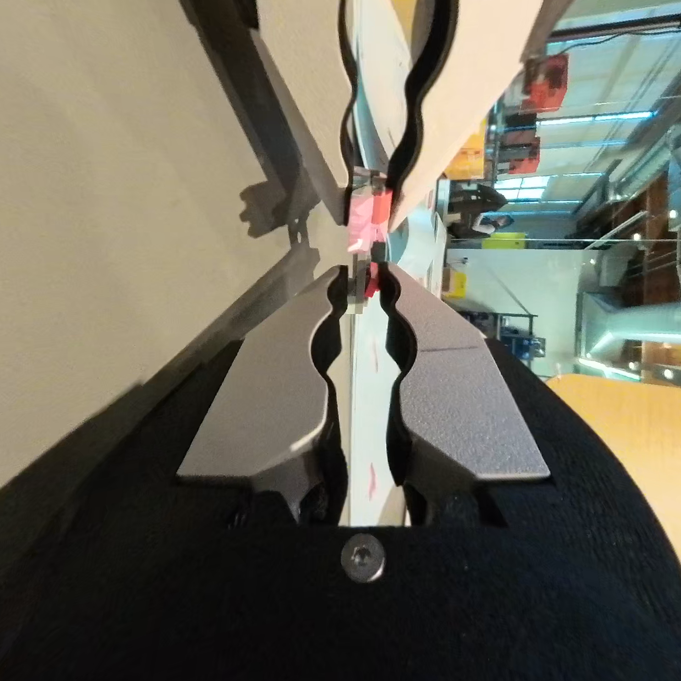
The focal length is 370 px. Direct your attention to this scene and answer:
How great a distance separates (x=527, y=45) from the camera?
77 millimetres

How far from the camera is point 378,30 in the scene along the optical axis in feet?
0.667

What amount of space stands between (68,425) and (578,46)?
501.4cm

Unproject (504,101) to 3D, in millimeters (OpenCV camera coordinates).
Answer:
(1550, -2255, 3160)

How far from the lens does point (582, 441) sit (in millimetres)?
69

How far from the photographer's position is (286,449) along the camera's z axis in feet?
0.235

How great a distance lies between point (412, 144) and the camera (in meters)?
0.099

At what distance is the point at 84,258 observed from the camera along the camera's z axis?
0.072 metres

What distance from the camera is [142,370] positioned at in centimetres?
8.7

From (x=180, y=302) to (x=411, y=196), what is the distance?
0.074 meters

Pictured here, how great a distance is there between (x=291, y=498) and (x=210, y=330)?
0.052m

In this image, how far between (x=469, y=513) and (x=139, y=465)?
0.188 ft

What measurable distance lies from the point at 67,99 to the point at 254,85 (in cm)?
6.1

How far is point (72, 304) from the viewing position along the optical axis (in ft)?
0.234

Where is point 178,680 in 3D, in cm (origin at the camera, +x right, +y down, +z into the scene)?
(-1.7, 3.7, 4.6)

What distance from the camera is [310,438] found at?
0.240 feet

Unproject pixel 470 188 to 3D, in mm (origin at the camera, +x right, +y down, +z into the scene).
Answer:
(1389, -1614, 3670)
